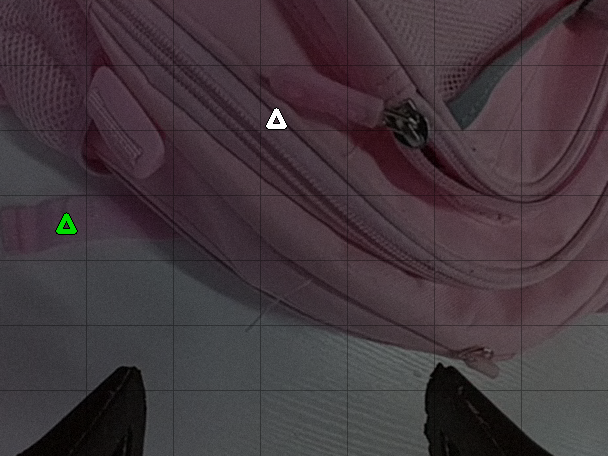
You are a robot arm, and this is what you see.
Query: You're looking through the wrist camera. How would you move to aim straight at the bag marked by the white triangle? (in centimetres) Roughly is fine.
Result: 0 cm left and 5 cm up
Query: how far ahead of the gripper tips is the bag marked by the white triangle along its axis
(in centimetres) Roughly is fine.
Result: 5 cm
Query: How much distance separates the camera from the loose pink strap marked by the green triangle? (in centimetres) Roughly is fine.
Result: 22 cm
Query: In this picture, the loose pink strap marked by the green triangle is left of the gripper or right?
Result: left
